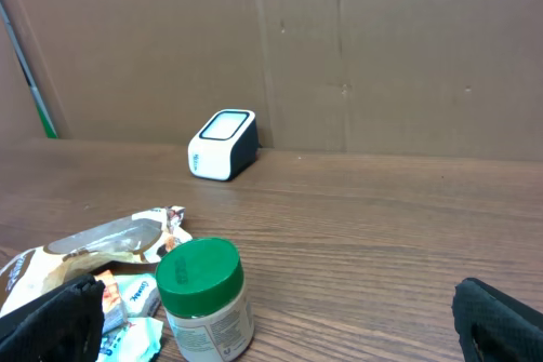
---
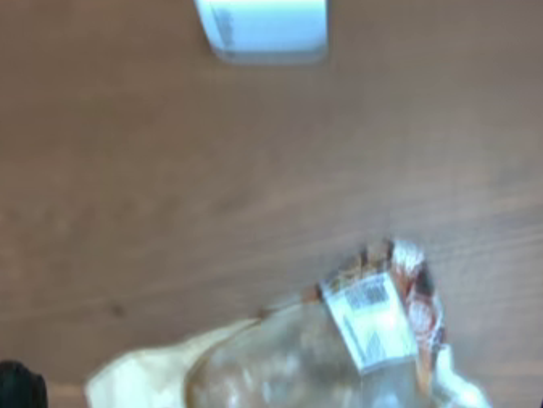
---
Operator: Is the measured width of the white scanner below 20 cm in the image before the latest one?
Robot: yes
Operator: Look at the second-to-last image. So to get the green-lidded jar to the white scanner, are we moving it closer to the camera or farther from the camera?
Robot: farther
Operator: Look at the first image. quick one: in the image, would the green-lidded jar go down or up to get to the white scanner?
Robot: up
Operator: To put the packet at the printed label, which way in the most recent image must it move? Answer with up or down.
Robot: up
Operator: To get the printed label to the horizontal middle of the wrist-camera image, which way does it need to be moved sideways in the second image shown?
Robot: left
